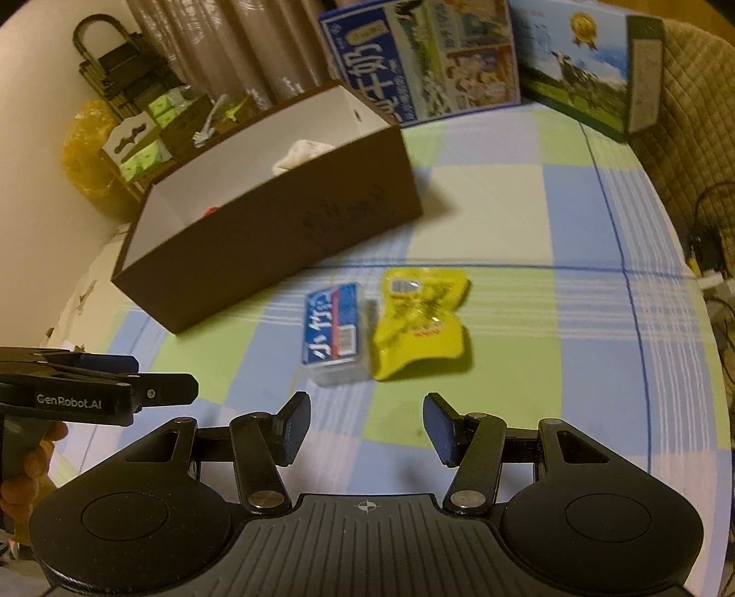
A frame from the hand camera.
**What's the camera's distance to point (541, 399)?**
About 226 mm from the camera.

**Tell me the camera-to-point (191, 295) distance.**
Its depth is about 352 mm.

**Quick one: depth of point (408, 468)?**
229 mm from the camera.

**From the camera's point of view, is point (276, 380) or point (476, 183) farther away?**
Point (476, 183), it's more distant.

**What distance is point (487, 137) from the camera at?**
It's about 428 mm away.

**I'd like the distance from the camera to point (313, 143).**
Point (313, 143) sits about 421 mm away.

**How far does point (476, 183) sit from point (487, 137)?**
Looks like 120 mm.

